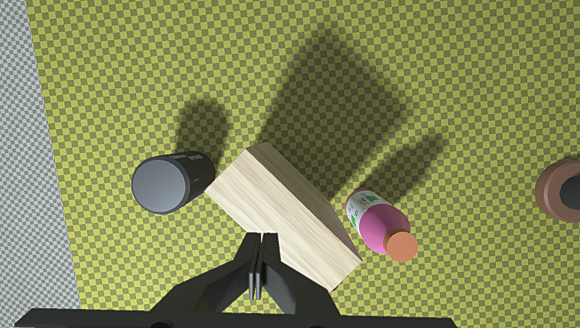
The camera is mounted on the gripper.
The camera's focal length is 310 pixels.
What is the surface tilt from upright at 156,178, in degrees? 90 degrees
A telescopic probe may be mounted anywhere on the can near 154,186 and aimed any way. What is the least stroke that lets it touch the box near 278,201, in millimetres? 45 millimetres
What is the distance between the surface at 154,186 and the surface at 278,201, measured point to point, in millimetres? 170 millimetres
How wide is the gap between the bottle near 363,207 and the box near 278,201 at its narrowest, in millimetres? 22 millimetres
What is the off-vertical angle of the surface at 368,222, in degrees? 22 degrees
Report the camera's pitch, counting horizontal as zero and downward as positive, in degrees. 85 degrees
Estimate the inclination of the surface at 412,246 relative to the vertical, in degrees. 90 degrees
